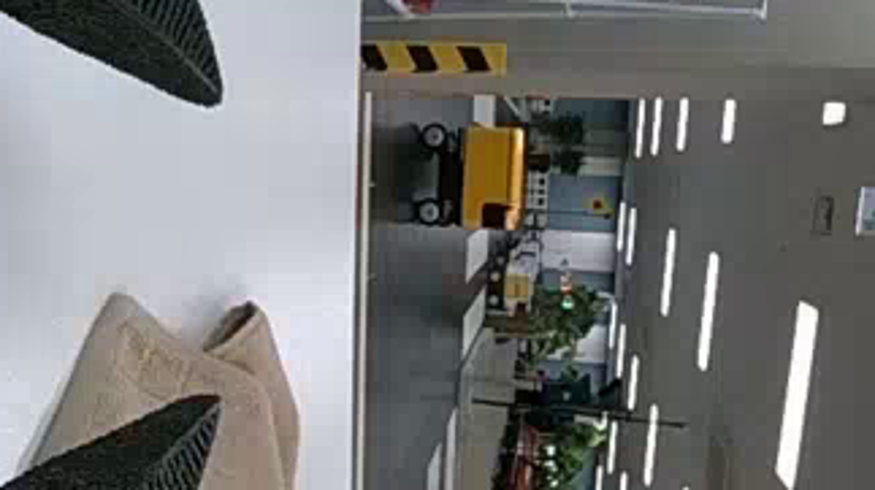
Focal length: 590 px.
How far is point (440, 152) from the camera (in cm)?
431.8
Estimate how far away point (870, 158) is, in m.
3.21
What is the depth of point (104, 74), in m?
0.29
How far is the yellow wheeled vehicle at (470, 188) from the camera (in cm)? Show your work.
True size ≈ 71.2 cm
Edges: (469, 228), (472, 128)
Size in the image = √((472 - 469)² + (228 - 128)²) = 100 px
Distance from the camera = focal length × true size / size in the image = 590 × 71.2 / 100 = 420.1 cm
